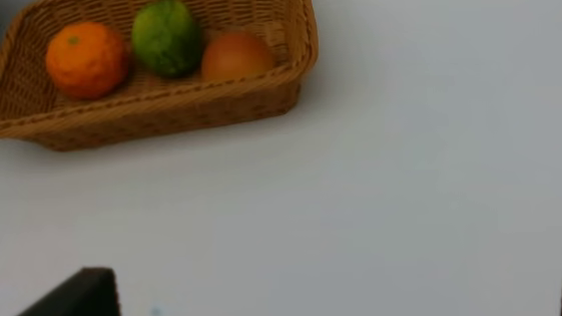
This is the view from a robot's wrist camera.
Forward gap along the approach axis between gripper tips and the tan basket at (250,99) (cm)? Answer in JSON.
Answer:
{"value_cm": 39.1}
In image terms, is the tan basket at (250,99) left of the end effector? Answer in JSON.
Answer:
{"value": true}
